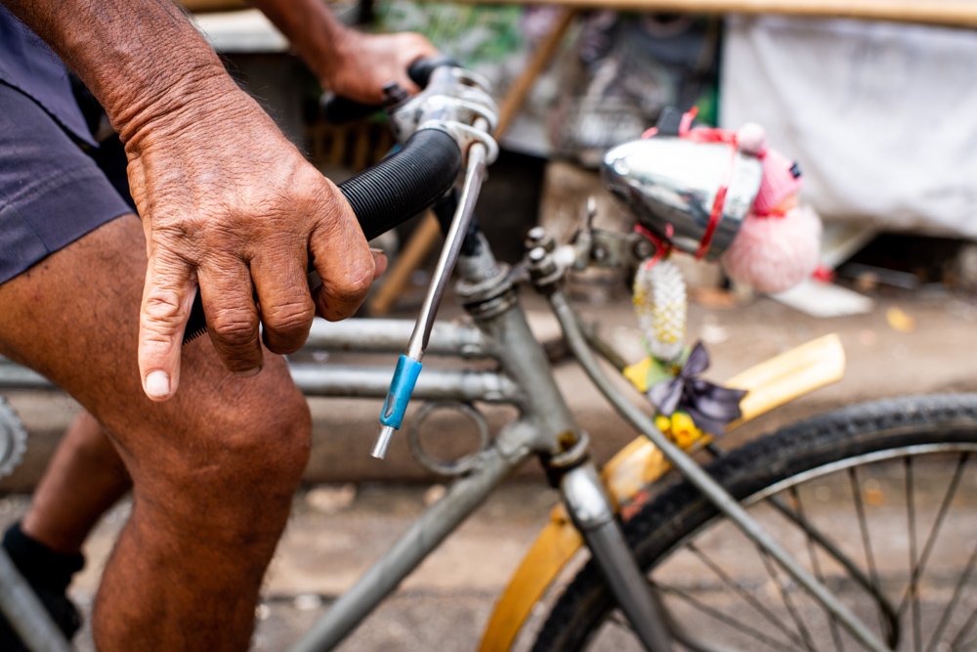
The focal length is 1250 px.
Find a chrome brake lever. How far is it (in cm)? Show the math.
Pixel: (433, 297)
Edges: (380, 458), (486, 121)
Size in the image = sqrt((486 - 380)^2 + (458 - 121)^2) = 353 px
Physical size: about 18.6 cm
Distance from the camera = focal length * physical size / size in the image = 1250 * 18.6 / 353 = 65.9 cm
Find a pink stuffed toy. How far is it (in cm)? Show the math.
Pixel: (773, 225)
Edges: (759, 125), (777, 291)
Size in the image = sqrt((777 - 759)^2 + (291 - 125)^2) = 167 px
Physical size: about 10.5 cm
Distance from the camera = focal length * physical size / size in the image = 1250 * 10.5 / 167 = 78.6 cm
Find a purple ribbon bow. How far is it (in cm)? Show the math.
Pixel: (698, 395)
Edges: (662, 380), (739, 417)
Size in the image = sqrt((739 - 662)^2 + (417 - 380)^2) = 85 px
Physical size: about 5.6 cm
Distance from the camera = focal length * physical size / size in the image = 1250 * 5.6 / 85 = 82.4 cm
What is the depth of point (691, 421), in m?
0.82
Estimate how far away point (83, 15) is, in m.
0.61
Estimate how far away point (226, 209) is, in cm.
59.8
